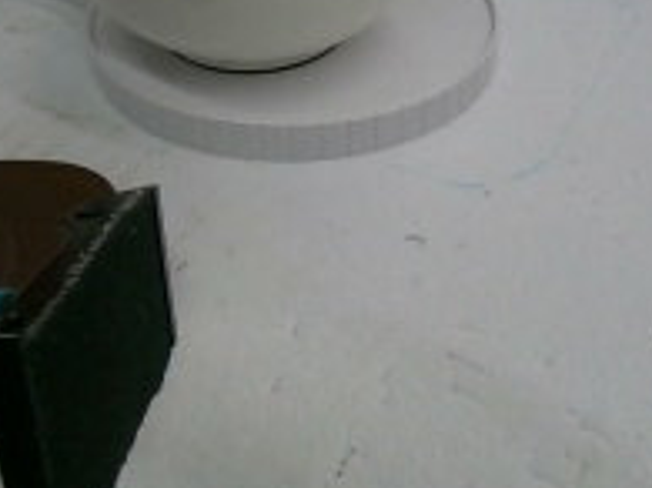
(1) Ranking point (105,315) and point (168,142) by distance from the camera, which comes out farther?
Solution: point (168,142)
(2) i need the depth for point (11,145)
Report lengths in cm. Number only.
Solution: 26.4
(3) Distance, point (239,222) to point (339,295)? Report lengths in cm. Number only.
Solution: 4.4
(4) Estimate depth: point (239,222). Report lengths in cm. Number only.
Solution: 23.3
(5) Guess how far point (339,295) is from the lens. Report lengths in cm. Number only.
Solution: 21.0
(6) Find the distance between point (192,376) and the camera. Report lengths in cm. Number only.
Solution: 19.2
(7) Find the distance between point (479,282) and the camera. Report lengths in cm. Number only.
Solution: 21.3
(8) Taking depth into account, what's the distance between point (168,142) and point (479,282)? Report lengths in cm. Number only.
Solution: 12.3
